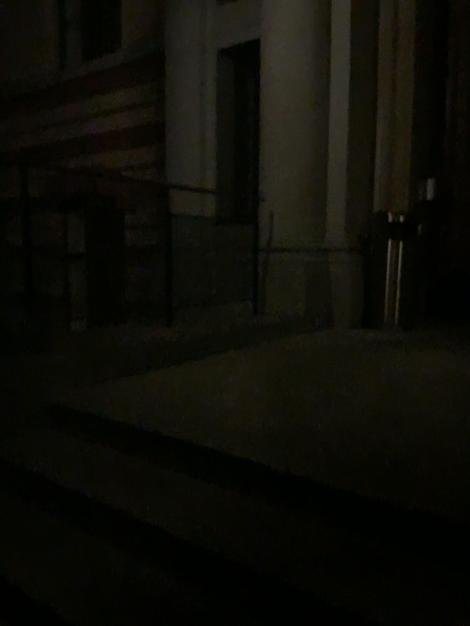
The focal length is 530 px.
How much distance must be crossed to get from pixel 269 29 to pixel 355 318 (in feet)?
8.54

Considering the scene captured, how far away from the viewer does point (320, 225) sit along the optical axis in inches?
192

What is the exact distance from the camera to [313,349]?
3643 mm

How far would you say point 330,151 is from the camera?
15.6 ft

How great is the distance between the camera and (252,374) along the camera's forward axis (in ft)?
9.78

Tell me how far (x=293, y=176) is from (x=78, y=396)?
2985 mm

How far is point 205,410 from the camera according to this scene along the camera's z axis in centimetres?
229

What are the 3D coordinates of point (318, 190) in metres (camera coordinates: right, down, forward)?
(0.77, -1.06, 4.86)

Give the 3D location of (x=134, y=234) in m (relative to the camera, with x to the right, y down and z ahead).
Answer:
(-0.66, -0.47, 3.51)

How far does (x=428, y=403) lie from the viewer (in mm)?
2434

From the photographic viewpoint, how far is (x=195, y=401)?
2459 millimetres

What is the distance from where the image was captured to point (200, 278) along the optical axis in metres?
4.11

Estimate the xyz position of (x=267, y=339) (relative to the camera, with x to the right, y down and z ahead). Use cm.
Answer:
(24, 25, 389)

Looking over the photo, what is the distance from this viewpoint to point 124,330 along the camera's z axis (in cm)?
324

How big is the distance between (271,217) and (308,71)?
4.36 ft
